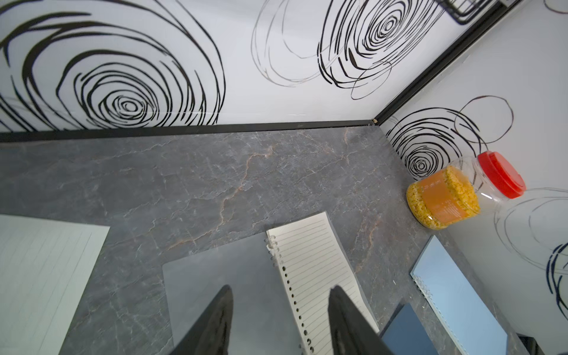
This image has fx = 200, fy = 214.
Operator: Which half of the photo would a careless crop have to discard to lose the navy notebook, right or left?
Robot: right
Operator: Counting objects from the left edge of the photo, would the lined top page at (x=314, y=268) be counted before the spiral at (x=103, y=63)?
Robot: no
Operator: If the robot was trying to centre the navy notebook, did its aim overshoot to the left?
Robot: yes
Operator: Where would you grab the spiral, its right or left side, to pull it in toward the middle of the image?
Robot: right
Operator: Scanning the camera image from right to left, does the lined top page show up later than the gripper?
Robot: no
